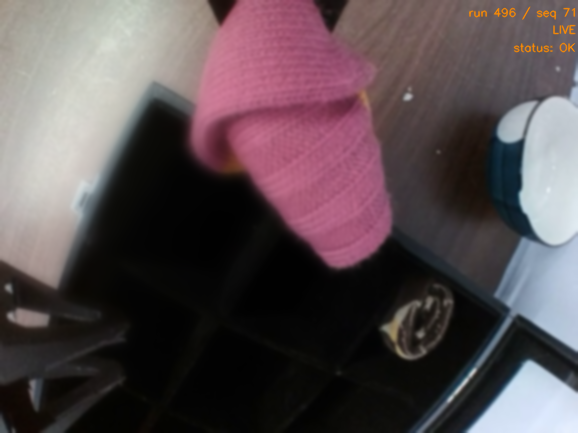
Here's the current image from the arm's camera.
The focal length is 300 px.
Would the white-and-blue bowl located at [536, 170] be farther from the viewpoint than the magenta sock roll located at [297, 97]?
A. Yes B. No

A

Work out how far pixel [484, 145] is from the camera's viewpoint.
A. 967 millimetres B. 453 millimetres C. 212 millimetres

C

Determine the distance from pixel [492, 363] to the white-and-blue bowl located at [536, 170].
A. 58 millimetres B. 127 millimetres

B

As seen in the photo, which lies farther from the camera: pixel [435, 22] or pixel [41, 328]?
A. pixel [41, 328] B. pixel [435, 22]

B

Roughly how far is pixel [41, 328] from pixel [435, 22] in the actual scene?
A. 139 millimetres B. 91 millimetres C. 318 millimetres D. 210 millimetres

C

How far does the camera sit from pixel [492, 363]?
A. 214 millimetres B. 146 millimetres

B

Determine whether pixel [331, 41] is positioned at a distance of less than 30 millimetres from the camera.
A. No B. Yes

A

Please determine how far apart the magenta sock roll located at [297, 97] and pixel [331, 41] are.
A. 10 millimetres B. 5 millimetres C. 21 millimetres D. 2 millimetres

C

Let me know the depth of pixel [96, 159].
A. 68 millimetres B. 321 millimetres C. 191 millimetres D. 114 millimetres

C

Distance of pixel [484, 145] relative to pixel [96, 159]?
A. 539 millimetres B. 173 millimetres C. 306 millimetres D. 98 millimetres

C

